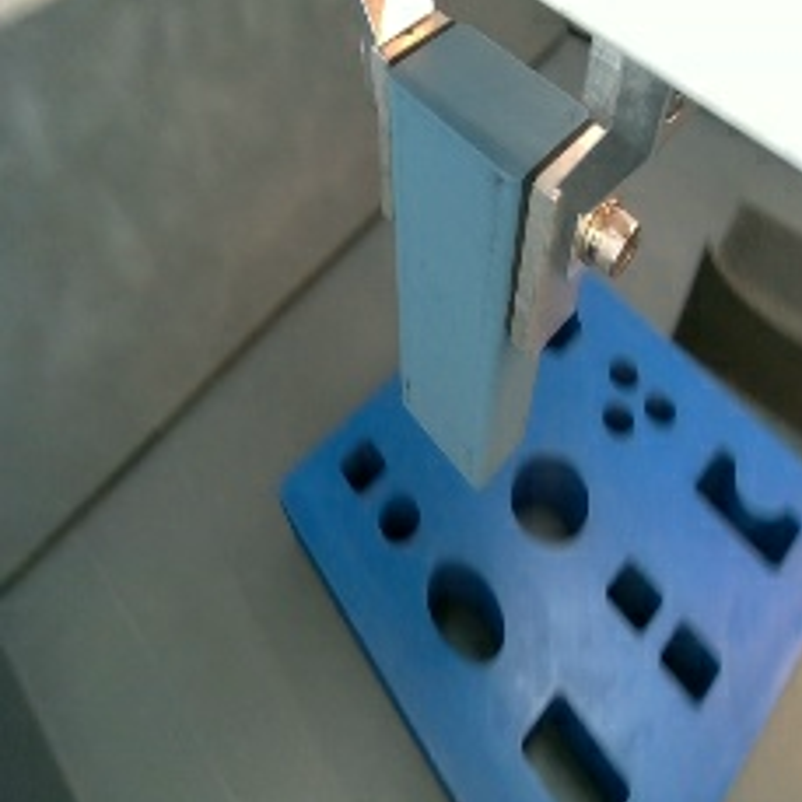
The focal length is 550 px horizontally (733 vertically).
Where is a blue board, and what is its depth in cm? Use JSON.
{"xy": [572, 656], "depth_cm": 26.1}
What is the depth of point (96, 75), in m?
0.357
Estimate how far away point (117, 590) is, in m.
0.331
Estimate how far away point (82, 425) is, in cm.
35.2
